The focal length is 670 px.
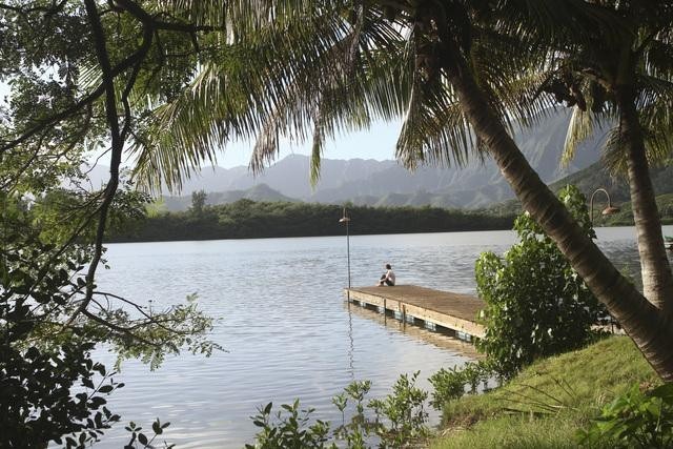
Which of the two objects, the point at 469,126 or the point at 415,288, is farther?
the point at 415,288

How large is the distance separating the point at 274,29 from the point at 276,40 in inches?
27.4

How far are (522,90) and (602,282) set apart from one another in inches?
237

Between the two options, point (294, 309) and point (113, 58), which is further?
point (294, 309)

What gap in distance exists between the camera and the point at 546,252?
9.24m

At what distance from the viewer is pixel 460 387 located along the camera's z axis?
954cm

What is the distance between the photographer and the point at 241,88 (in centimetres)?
668

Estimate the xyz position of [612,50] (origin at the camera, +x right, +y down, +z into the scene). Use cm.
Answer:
(259, -163, 632)

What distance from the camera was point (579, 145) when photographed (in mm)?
14195

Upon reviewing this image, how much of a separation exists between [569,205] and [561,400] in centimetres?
329

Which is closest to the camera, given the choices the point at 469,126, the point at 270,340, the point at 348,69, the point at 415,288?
the point at 348,69

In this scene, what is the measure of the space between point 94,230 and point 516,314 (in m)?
5.99

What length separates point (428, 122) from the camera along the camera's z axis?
904 centimetres

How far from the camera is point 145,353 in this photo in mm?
5383

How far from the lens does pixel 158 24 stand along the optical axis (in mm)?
4414

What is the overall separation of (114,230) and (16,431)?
264cm

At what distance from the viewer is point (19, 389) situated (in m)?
2.82

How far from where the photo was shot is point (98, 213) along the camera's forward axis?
4.90 metres

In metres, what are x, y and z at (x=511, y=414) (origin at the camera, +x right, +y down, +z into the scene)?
(1.72, 1.87, 6.61)

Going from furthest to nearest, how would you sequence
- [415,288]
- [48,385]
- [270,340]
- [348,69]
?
[415,288] > [270,340] > [348,69] > [48,385]

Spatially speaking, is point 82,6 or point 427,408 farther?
point 427,408

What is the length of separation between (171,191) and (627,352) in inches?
209

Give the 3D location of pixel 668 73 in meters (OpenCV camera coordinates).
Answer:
(4.39, -2.00, 8.91)
